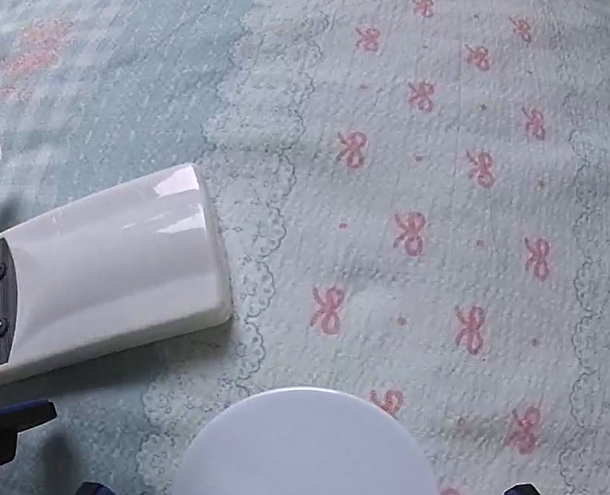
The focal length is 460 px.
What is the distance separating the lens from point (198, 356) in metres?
0.15

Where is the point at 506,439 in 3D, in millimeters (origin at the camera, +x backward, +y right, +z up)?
(-131, 67, -60)

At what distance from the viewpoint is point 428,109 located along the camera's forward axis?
175 millimetres

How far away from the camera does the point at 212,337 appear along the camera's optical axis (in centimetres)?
14.8

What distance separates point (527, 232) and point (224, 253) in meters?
0.11

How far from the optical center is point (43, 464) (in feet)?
0.44

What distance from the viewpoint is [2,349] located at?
0.13m

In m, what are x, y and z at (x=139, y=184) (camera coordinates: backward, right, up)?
(-0.153, -0.057, 0.024)

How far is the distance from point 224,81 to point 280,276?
0.09 metres

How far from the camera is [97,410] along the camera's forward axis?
140mm

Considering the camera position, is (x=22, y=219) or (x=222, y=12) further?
(x=222, y=12)

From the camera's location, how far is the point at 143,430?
0.14m

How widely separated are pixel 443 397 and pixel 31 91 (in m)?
0.23

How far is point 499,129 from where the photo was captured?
0.17 m

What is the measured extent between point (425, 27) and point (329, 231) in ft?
0.38

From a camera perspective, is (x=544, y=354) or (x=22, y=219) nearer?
(x=544, y=354)

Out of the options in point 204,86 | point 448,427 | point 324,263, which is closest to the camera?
point 448,427

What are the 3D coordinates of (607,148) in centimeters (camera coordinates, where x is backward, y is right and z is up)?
(-16.9, 13.1, 5.2)

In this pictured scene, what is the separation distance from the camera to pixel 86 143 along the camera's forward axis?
177 millimetres

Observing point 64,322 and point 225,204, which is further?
point 225,204

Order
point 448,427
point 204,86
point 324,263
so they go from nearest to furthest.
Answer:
point 448,427
point 324,263
point 204,86

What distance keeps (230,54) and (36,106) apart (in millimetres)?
94

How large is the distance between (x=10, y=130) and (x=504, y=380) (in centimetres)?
23.5
